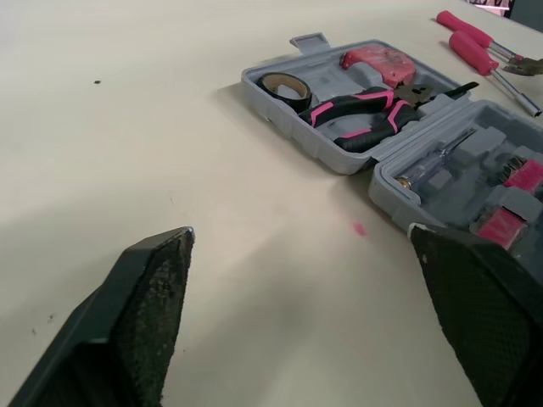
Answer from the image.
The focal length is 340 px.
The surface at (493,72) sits 38.6 cm from the camera.
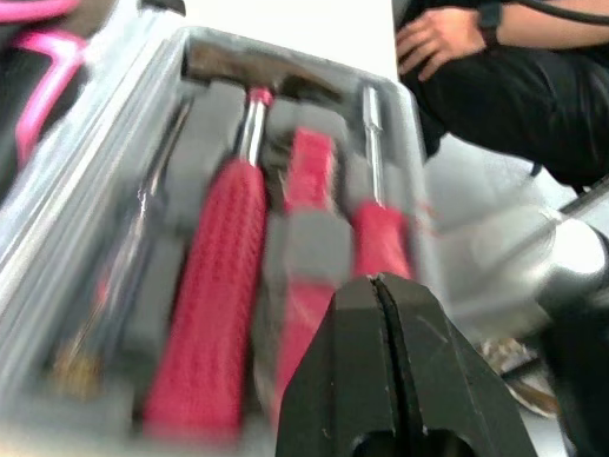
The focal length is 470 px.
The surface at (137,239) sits 14.8 cm from the camera.
